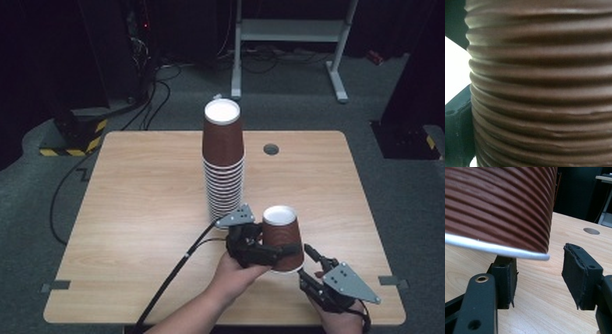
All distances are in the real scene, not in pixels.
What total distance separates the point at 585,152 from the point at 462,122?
48 millimetres

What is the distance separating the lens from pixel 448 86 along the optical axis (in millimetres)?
309

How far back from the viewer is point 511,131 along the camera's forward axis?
54 mm

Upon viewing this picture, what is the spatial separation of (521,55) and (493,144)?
3.0 cm

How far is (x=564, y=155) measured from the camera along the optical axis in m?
0.05

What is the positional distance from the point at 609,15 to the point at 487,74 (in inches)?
1.42

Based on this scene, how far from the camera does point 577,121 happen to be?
0.05m

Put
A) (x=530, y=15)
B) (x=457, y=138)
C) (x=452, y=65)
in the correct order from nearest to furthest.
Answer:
(x=530, y=15) → (x=457, y=138) → (x=452, y=65)

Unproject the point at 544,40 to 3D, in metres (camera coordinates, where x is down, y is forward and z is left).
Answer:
(-0.011, 0.044, -0.004)

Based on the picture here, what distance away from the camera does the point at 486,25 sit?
0.05 meters

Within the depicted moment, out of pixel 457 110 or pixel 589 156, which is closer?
pixel 589 156

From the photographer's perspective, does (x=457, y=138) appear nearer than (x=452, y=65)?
Yes

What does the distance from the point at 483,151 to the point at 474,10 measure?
4.6 cm

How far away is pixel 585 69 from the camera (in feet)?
0.14

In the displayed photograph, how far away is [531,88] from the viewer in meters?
0.05

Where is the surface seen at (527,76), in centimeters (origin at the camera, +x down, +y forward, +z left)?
(-0.2, 4.7, 0.0)

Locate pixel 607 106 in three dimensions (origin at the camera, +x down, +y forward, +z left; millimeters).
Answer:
(6, 46, -21)

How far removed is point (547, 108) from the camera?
0.05 metres

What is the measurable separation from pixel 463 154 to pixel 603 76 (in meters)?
0.06

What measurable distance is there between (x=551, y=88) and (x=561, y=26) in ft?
0.05

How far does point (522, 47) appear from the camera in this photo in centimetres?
4.6

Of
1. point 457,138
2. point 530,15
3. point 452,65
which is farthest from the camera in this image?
point 452,65

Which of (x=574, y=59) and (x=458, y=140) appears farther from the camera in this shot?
(x=458, y=140)
